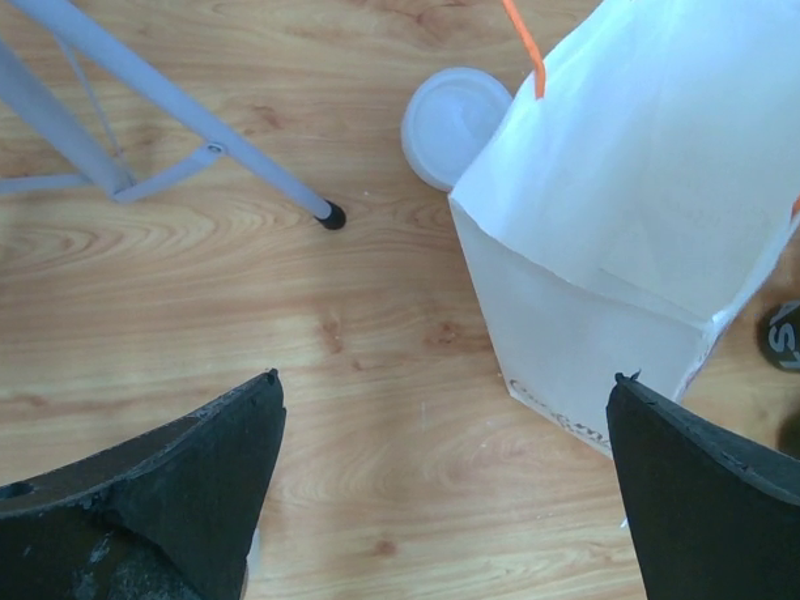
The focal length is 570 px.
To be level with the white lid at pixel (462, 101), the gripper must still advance 0.329 m.
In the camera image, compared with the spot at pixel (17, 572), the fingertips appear higher.
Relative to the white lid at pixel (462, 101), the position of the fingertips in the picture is lower.
